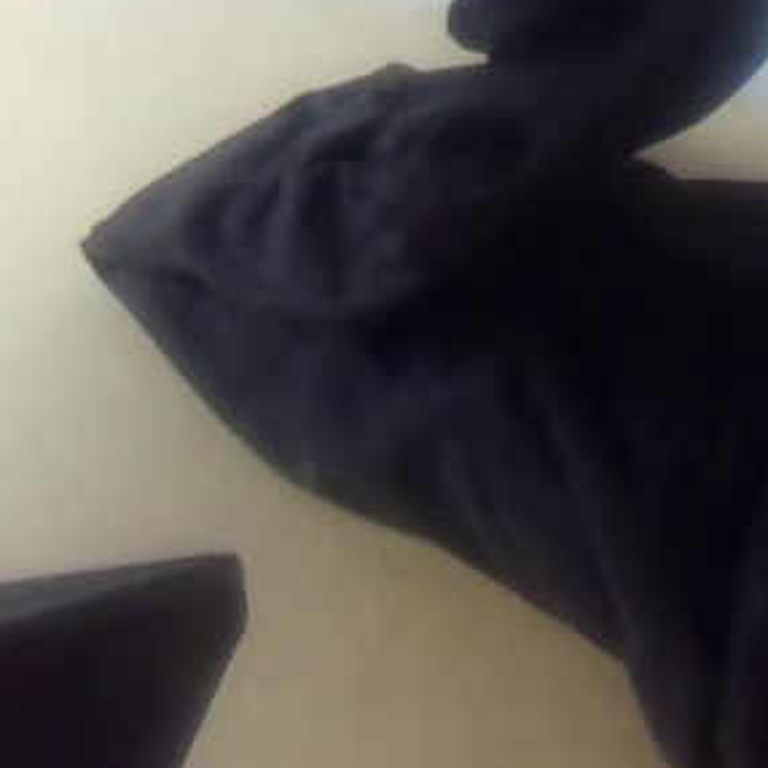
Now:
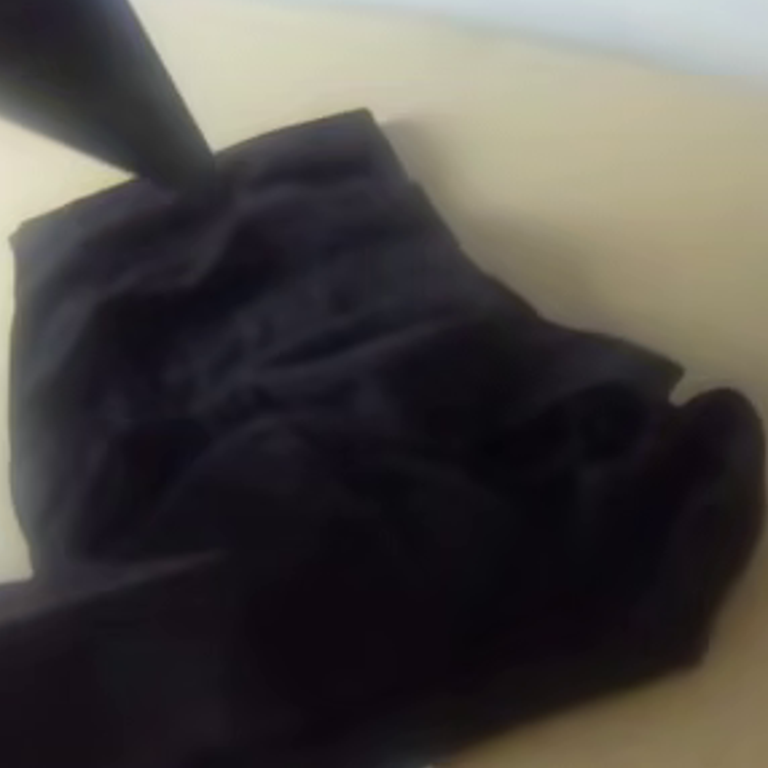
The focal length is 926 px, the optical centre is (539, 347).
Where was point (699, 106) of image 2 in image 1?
hidden
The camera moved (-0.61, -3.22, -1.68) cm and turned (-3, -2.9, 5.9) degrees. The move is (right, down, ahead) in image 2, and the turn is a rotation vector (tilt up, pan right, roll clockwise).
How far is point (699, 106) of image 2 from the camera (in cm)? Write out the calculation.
In image 1: hidden, so can't triangulate
Depth by eye ≈ 47.5 cm
